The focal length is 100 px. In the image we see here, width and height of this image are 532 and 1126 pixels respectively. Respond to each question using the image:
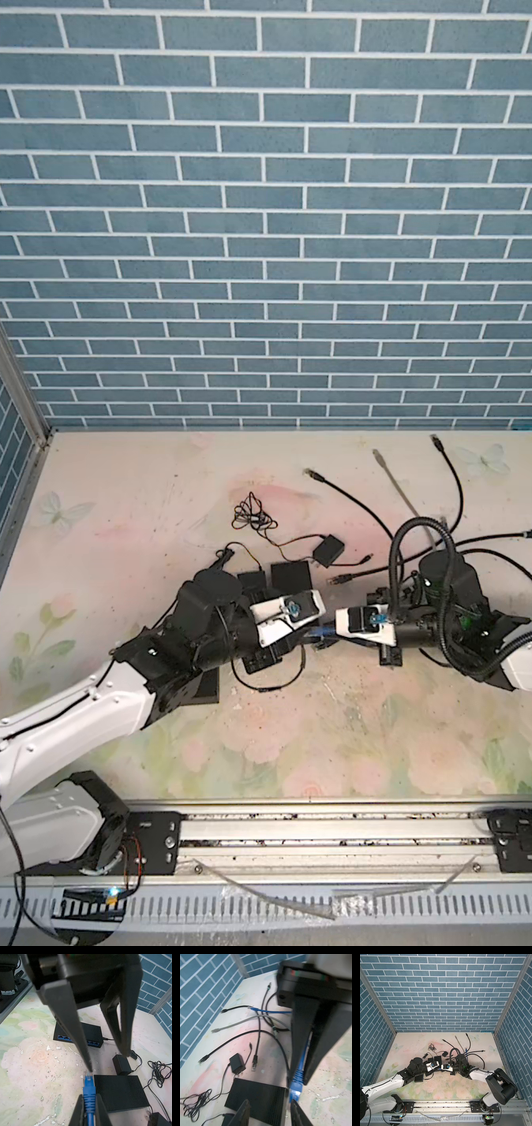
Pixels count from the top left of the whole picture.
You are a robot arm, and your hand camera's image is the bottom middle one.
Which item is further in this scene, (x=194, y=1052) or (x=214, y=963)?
(x=214, y=963)

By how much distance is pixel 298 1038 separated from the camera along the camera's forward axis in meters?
0.090

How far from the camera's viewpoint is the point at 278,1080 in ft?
0.758

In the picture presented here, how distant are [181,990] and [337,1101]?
0.660 m

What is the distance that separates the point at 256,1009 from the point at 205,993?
31.8 centimetres

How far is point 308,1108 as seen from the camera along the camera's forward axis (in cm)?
17.8

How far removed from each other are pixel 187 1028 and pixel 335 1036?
595 millimetres

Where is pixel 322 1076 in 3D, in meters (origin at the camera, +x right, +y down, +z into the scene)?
(0.121, 0.074, 0.199)

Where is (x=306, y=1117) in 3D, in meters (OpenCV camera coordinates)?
(0.029, 0.052, 0.064)

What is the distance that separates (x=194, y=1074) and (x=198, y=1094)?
9.5 cm

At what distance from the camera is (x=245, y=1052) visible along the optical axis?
32.9 cm

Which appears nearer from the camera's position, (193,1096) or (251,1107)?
(251,1107)

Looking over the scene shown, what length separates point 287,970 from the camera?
0.091 m

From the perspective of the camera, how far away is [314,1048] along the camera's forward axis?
0.091m

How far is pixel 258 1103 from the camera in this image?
195mm

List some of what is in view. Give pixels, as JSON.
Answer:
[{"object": "cable", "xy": [273, 1011]}]

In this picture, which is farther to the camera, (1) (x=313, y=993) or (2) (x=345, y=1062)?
(2) (x=345, y=1062)

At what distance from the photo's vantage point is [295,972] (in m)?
0.089
